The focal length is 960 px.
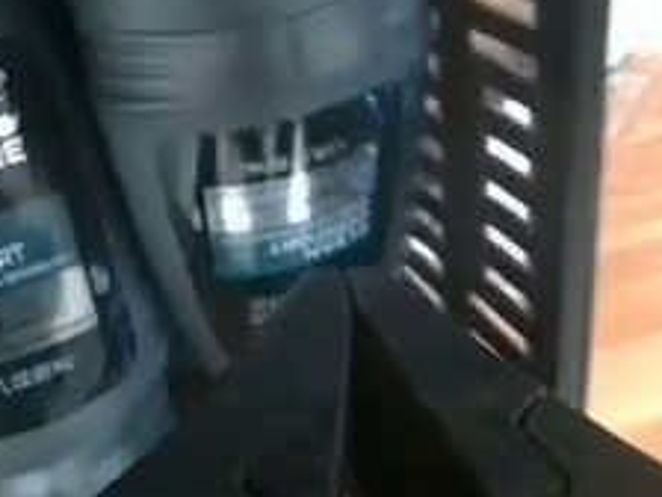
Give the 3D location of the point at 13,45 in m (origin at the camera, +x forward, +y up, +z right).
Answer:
(0.113, 0.025, -0.039)

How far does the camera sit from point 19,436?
5.03 inches

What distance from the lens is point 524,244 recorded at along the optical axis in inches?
4.97

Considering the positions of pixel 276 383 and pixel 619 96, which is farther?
pixel 619 96

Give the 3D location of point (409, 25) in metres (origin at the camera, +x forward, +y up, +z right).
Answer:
(0.115, 0.027, 0.009)

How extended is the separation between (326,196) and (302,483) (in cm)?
6.5

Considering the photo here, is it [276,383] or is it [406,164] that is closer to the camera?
[276,383]

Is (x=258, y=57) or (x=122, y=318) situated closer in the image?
(x=258, y=57)

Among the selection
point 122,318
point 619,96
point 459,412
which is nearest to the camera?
point 459,412

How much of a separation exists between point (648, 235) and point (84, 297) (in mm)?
118

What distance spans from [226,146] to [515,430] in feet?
0.192

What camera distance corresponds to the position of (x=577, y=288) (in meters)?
0.125

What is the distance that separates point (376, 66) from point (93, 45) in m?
0.034

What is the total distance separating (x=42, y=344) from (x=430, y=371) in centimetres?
6.4

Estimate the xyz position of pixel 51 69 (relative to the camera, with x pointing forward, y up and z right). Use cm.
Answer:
(11.8, 2.3, -3.6)

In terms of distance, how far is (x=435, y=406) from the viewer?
2.90 inches

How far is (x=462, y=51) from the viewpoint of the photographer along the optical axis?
0.401ft

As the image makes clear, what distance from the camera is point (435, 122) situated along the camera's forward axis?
0.132 m

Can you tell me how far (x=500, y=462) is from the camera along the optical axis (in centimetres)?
6.6

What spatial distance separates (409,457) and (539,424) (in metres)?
0.012

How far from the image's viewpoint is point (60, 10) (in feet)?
0.398

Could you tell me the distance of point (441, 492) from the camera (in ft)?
0.233

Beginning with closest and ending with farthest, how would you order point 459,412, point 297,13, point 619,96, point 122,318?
point 459,412
point 297,13
point 122,318
point 619,96
